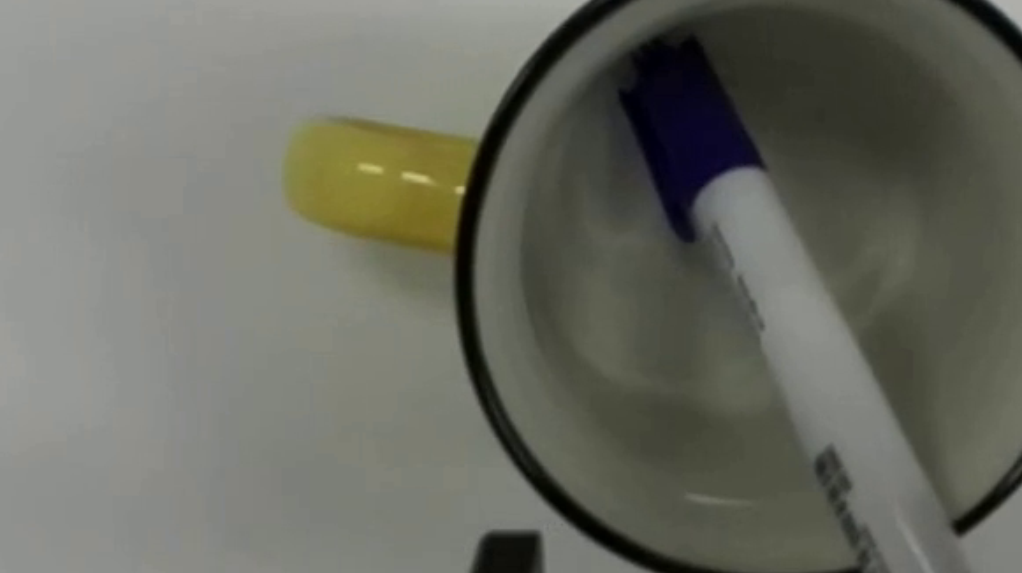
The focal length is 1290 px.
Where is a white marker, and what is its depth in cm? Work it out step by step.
Position in the image: (832, 391)
Edges: (774, 383), (855, 341)
Size in pixels = √((855 - 774)² + (383 - 341)²) = 91 px
Real size ≈ 1.4 cm
Distance = focal length × real size / size in pixels = 1290 × 1.4 / 91 = 19.8 cm
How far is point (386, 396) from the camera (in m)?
0.273
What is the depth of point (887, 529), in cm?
18.8
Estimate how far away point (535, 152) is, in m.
0.191
